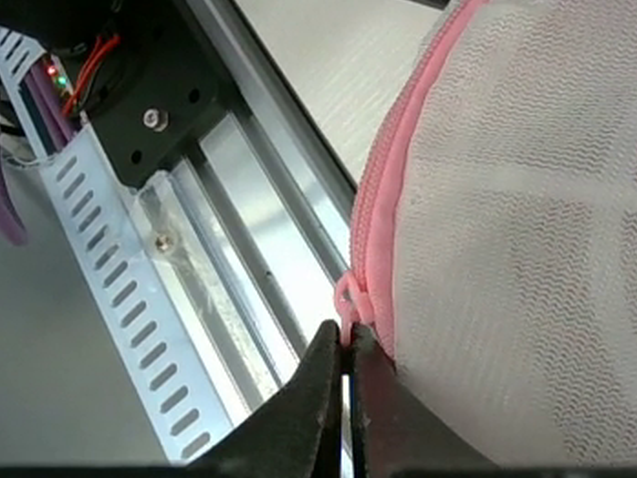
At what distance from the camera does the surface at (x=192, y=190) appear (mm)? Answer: approx. 315 mm
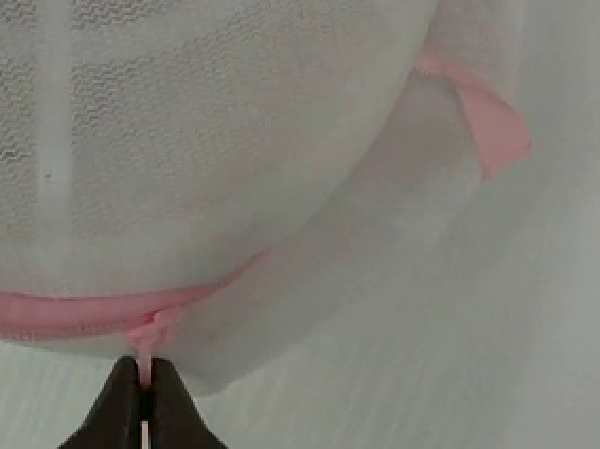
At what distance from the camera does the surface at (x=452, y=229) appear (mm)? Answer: approx. 230 mm
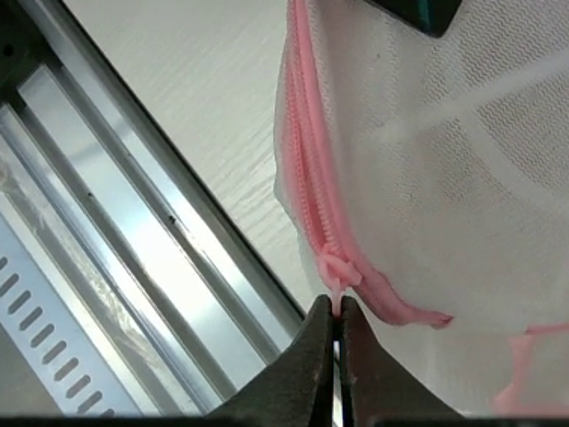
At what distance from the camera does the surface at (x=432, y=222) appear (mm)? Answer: approx. 132 mm
